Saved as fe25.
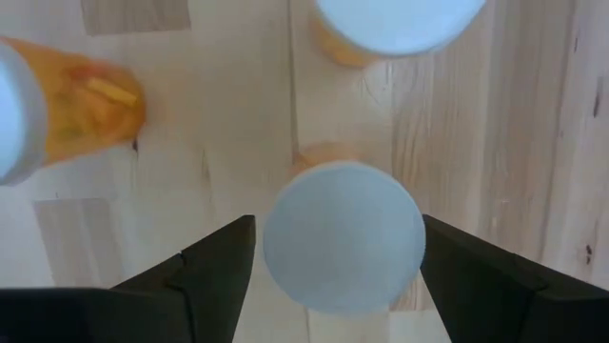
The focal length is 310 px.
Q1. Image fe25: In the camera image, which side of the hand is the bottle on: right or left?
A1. left

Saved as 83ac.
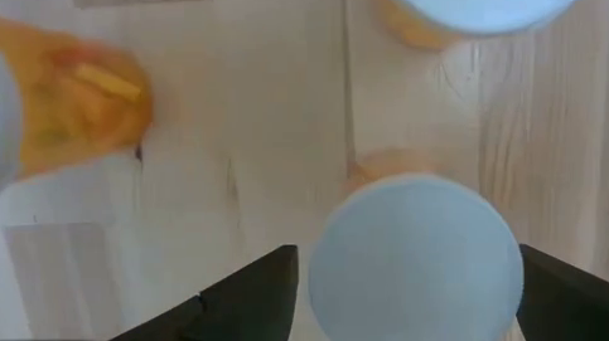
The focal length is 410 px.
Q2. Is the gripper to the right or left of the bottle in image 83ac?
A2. right

